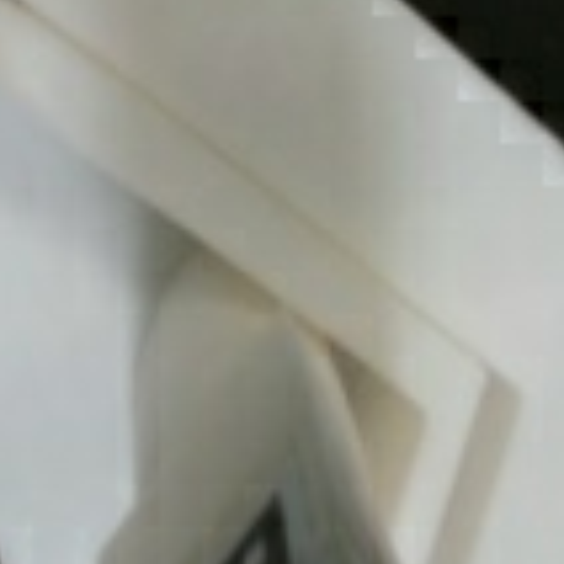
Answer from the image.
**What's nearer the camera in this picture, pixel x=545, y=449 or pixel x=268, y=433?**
pixel x=268, y=433

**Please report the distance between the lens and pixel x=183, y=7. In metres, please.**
0.101

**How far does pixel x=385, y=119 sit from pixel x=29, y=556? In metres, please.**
0.072

